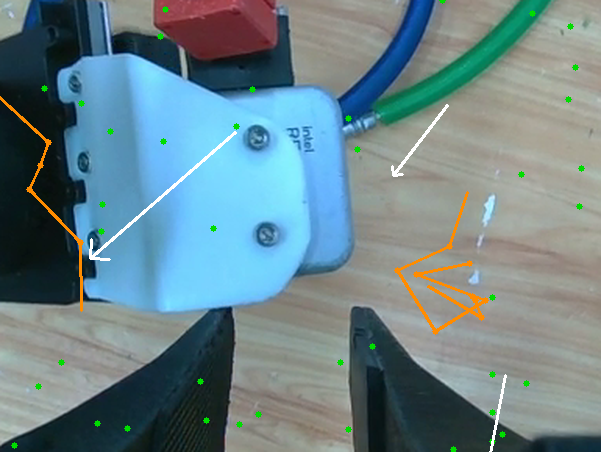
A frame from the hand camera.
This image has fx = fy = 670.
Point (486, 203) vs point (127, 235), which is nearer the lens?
point (127, 235)
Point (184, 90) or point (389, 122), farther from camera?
point (389, 122)
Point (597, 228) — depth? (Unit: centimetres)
about 30.6 centimetres
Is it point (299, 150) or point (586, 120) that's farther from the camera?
point (586, 120)
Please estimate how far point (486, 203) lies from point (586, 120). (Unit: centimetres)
about 6.3 centimetres
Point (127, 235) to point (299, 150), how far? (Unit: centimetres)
about 4.0 centimetres
